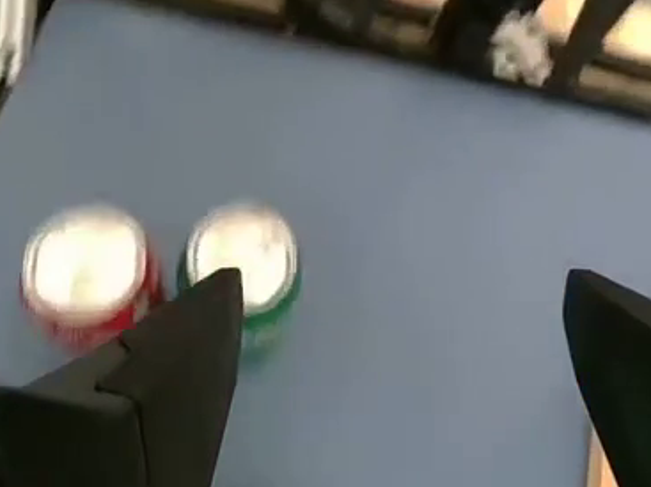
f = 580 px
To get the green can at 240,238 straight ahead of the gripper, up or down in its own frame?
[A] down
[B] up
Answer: [A]
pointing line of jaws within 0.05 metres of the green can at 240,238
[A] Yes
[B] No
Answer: [B]
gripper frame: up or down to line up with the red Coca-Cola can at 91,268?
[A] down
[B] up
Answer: [A]
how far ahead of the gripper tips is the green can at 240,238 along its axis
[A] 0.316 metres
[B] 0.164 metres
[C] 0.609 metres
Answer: [B]
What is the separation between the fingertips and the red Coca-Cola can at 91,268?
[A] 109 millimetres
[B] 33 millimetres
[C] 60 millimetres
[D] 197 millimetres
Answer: [D]
